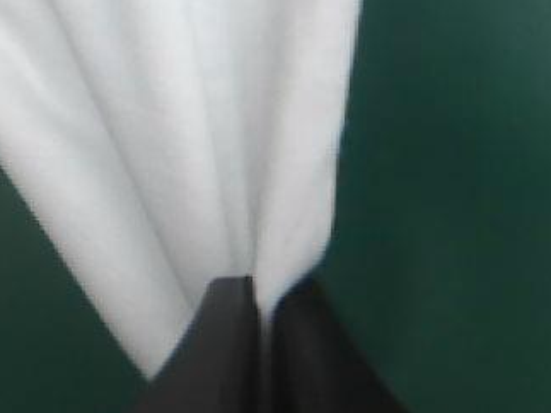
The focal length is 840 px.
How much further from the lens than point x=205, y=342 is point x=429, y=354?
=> 98 millimeters.
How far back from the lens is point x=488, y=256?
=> 188 millimeters.
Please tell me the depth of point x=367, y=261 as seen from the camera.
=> 195 millimeters.
